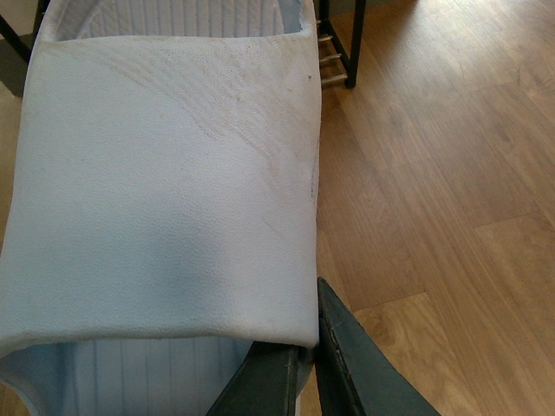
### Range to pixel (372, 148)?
Roughly 60.4cm.

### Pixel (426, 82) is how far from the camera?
Roughly 67.3cm.

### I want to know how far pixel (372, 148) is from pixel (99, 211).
Roughly 58.1cm.

